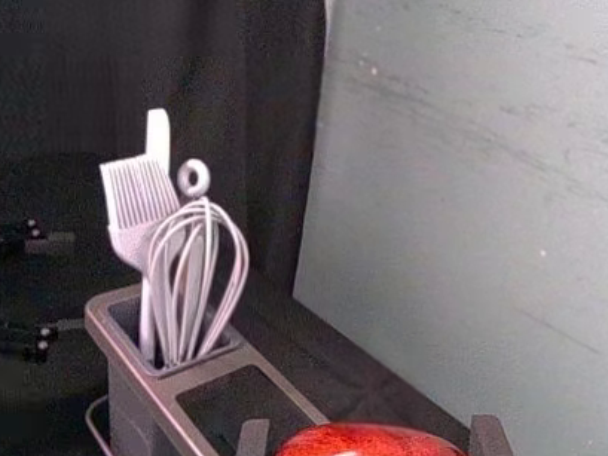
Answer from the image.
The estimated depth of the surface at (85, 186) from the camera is 77.8cm.
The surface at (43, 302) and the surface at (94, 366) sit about 11.1cm from each other.
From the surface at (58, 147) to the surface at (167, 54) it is 20.1cm.
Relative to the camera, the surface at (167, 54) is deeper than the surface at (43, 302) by 26.2cm.
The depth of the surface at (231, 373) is 28.6cm.
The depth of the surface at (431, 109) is 78.8cm.
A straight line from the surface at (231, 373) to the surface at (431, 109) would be 59.1cm long.
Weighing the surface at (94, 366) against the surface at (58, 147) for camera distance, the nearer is the surface at (94, 366).
